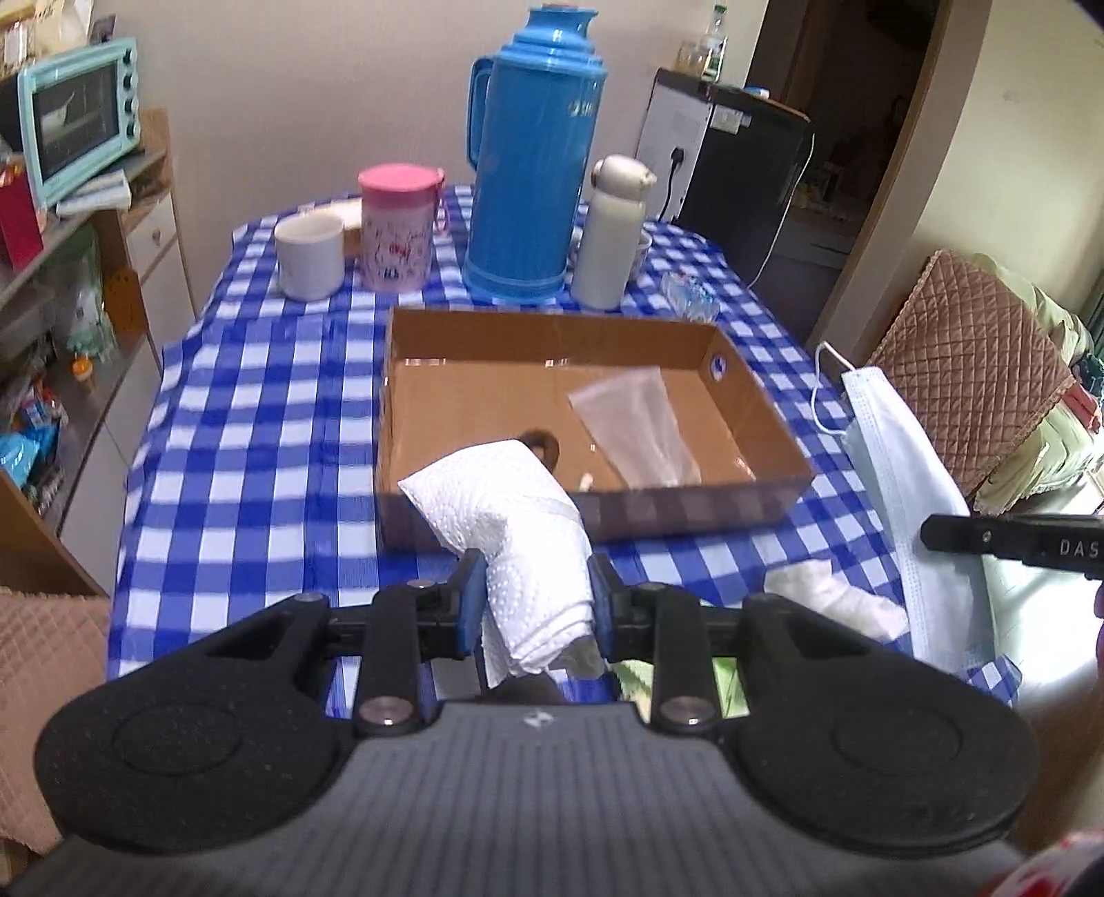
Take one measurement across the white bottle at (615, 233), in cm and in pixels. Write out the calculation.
Real span ≈ 6.7 cm
Edge pixels: (584, 225), (640, 240)
Apparent span = sqrt((640 - 584)^2 + (240 - 225)^2) = 58 px
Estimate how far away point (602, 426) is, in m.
0.46
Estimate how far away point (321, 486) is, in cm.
37.4
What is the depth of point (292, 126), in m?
0.97
